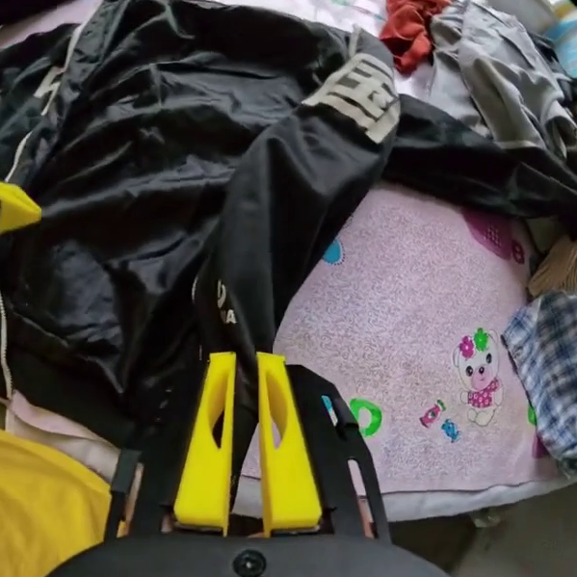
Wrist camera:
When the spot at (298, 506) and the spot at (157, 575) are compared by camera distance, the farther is the spot at (298, 506).
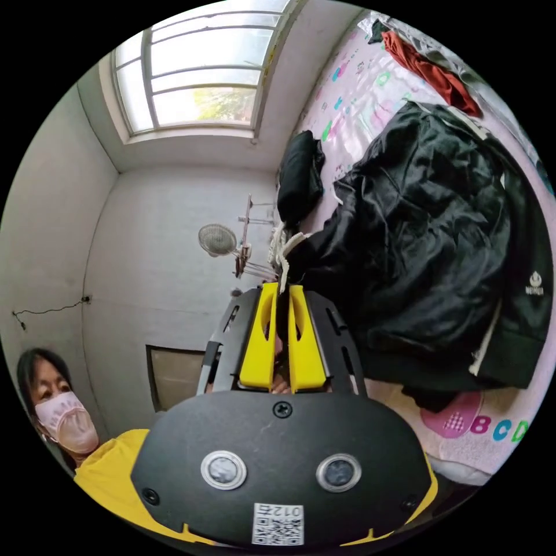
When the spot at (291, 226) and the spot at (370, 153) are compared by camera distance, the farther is the spot at (291, 226).
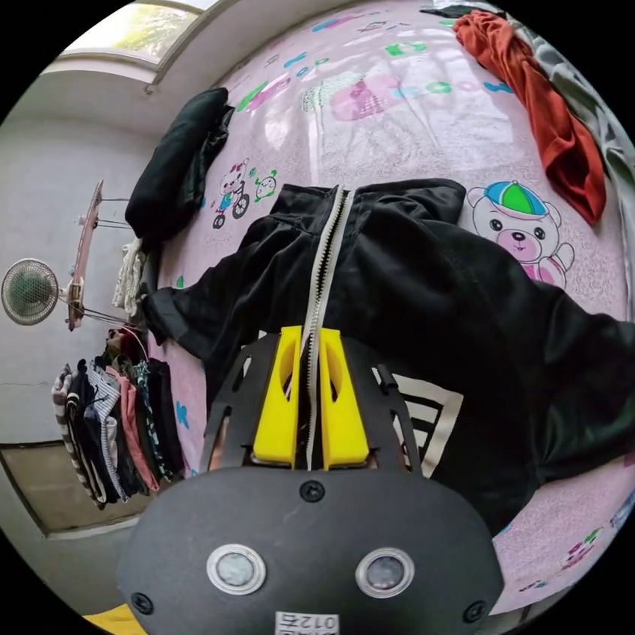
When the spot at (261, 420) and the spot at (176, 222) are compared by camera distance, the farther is the spot at (176, 222).
